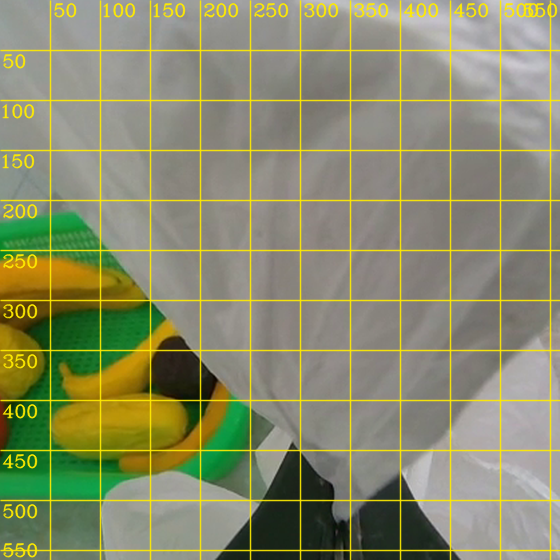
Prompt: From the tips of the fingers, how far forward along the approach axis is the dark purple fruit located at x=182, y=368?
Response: In the pointing direction, the distance still to close between the jaws and the dark purple fruit located at x=182, y=368 is 26.2 cm.

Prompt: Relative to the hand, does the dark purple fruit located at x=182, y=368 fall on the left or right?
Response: Measured against the claw, the dark purple fruit located at x=182, y=368 lies left.

